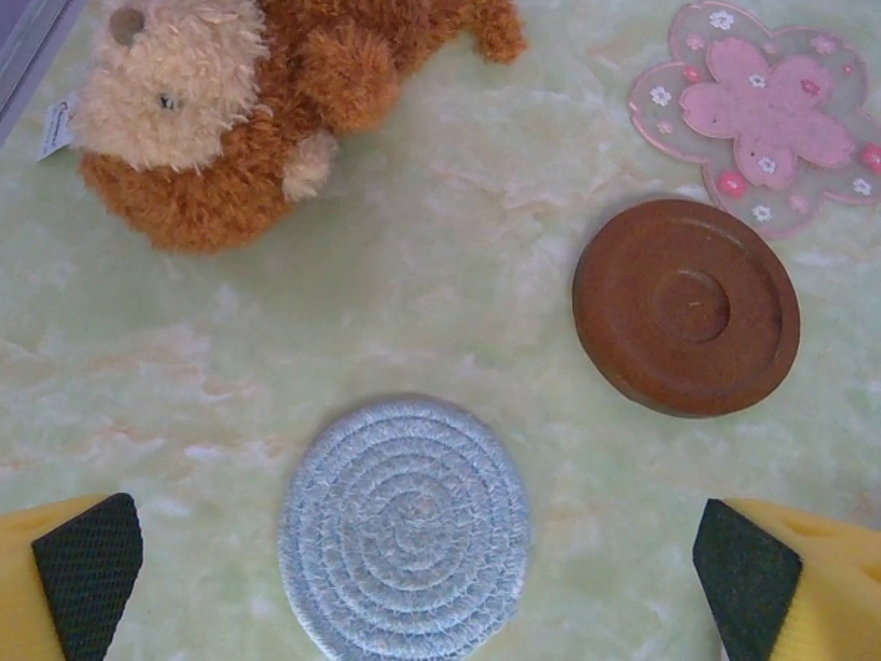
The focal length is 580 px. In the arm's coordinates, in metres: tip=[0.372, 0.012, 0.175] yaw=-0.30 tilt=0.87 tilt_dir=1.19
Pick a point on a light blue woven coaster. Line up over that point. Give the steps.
Light blue woven coaster: pixel (406, 530)
Going straight down, the gripper lands at: (379, 508)
Error right in the image ≈ 0.011 m
Error up in the image ≈ -0.008 m
Image right, in the arm's axes = (cos(yaw), sin(yaw)) = (cos(-0.30), sin(-0.30)) = (0.955, -0.296)
Image up, in the arm's axes = (-sin(yaw), cos(yaw)) = (0.296, 0.955)
Move = error right × image right + error up × image up = 0.011 × (0.955, -0.296) + (-0.008) × (0.296, 0.955) = (0.008, -0.011) m
New position = tip + move = (0.372, 0.012) + (0.008, -0.011) = (0.380, 0.001) m
Length of the move = √(0.008² + (-0.011)²) = 0.014 m
Lined up before moving (within 0.02 m)? 0.014 < 0.02, so yes
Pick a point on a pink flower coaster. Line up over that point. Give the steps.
Pink flower coaster: pixel (763, 111)
Going straight down, the gripper lands at: (379, 508)
Error right in the image ≈ 0.212 m
Error up in the image ≈ 0.217 m
Image right, in the arm's axes = (cos(yaw), sin(yaw)) = (cos(-0.30), sin(-0.30)) = (0.955, -0.296)
Image up, in the arm's axes = (-sin(yaw), cos(yaw)) = (0.296, 0.955)
Move = error right × image right + error up × image up = 0.212 × (0.955, -0.296) + 0.217 × (0.296, 0.955) = (0.267, 0.144) m
New position = tip + move = (0.372, 0.012) + (0.267, 0.144) = (0.639, 0.156) m
Length of the move = √(0.267² + 0.144²) = 0.303 m
Lined up before moving (within 0.02 m)? 0.303 ≥ 0.02, so no
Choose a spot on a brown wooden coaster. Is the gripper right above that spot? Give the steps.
Brown wooden coaster: pixel (686, 306)
Going straight down, the gripper lands at: (379, 508)
Error right in the image ≈ 0.146 m
Error up in the image ≈ 0.096 m
Image right, in the arm's axes = (cos(yaw), sin(yaw)) = (cos(-0.30), sin(-0.30)) = (0.955, -0.296)
Image up, in the arm's axes = (-sin(yaw), cos(yaw)) = (0.296, 0.955)
Move = error right × image right + error up × image up = 0.146 × (0.955, -0.296) + 0.096 × (0.296, 0.955) = (0.168, 0.048) m
New position = tip + move = (0.372, 0.012) + (0.168, 0.048) = (0.540, 0.060) m
Length of the move = √(0.168² + 0.048²) = 0.175 m
Lined up (within 0.02 m)? 0.175 ≥ 0.02, so no
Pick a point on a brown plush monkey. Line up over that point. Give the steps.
Brown plush monkey: pixel (232, 87)
Going straight down, the gripper lands at: (379, 508)
Error right in the image ≈ -0.061 m
Error up in the image ≈ 0.140 m
Image right, in the arm's axes = (cos(yaw), sin(yaw)) = (cos(-0.30), sin(-0.30)) = (0.955, -0.296)
Image up, in the arm's axes = (-sin(yaw), cos(yaw)) = (0.296, 0.955)
Move = error right × image right + error up × image up = -0.061 × (0.955, -0.296) + 0.140 × (0.296, 0.955) = (-0.017, 0.152) m
New position = tip + move = (0.372, 0.012) + (-0.017, 0.152) = (0.355, 0.164) m
Length of the move = √((-0.017)² + 0.152²) = 0.153 m
Lined up before moving (within 0.02 m)? 0.153 ≥ 0.02, so no
